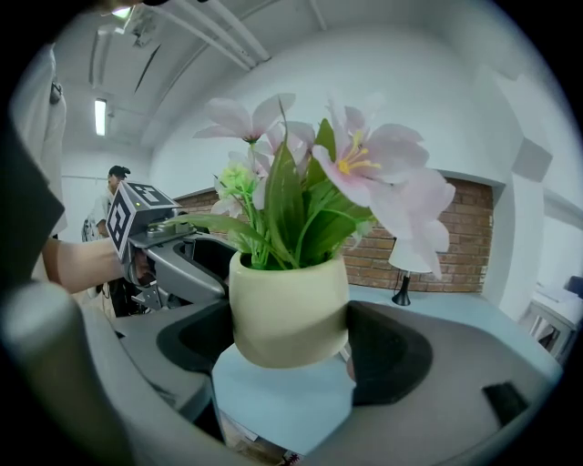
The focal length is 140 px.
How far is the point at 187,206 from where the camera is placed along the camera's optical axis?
1570 mm

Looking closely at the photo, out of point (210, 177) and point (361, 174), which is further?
point (210, 177)

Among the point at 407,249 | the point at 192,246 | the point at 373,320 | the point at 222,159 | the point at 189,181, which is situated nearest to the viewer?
the point at 373,320

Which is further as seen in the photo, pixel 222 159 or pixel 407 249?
pixel 222 159

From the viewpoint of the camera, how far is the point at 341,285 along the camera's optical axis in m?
0.070

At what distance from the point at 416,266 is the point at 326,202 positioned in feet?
2.074

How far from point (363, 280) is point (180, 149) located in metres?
2.534

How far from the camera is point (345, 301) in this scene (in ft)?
0.234

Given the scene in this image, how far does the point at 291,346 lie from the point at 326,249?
5.5 centimetres

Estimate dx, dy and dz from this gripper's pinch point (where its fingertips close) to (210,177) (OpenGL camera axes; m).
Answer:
(-0.712, 0.546, -0.983)

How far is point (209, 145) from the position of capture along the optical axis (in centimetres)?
110.3

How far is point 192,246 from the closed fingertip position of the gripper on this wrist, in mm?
135

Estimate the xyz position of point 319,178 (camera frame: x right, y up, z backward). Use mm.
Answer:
(14, 26, -64)

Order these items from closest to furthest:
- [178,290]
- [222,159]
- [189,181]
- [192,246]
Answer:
[178,290] → [192,246] → [222,159] → [189,181]

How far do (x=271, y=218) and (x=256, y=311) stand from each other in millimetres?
46

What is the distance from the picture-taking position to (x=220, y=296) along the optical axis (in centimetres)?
8.8

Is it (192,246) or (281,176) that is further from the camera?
(192,246)

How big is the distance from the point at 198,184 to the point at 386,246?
5.442 feet

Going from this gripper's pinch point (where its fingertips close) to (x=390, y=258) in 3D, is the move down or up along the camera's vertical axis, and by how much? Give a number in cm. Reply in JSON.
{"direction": "down", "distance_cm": 7.6}

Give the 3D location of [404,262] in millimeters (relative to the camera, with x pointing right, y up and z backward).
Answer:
(474, -129, -465)

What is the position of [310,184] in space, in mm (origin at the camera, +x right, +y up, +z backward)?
(10, 23, -65)

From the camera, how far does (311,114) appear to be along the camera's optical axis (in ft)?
2.171

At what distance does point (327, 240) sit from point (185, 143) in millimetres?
2264

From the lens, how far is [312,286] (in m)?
0.060

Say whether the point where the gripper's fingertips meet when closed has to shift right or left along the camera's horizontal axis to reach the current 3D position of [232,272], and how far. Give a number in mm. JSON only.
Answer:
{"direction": "left", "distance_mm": 23}

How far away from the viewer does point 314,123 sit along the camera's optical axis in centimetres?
66.0

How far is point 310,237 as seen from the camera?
2.72 inches
